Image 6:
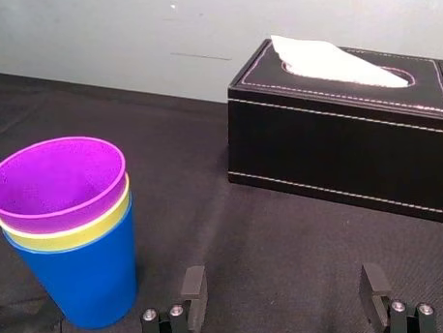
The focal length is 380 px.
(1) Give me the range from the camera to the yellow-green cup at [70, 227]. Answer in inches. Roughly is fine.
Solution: Maybe 7 in.
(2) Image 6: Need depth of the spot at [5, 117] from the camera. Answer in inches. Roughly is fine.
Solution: That's 18 in.
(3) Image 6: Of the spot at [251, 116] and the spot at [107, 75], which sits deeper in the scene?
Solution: The spot at [107, 75], it's more distant.
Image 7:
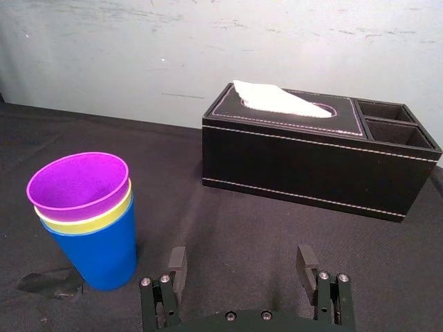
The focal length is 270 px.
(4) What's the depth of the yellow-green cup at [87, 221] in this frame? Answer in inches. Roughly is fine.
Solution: Roughly 7 in.
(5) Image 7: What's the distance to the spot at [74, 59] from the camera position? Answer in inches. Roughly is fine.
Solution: 29 in or so.
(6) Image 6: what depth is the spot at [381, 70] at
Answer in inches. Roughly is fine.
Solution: Around 12 in.
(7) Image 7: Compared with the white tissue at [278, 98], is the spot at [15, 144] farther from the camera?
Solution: Yes
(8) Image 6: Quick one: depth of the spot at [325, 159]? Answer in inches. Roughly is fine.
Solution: Somewhere near 12 in.
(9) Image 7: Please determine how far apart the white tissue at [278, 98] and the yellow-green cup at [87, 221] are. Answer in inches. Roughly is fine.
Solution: I get 9 in.
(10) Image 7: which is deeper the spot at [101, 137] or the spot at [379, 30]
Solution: That would be the spot at [379, 30].
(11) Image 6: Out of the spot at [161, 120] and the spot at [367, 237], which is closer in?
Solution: The spot at [367, 237].
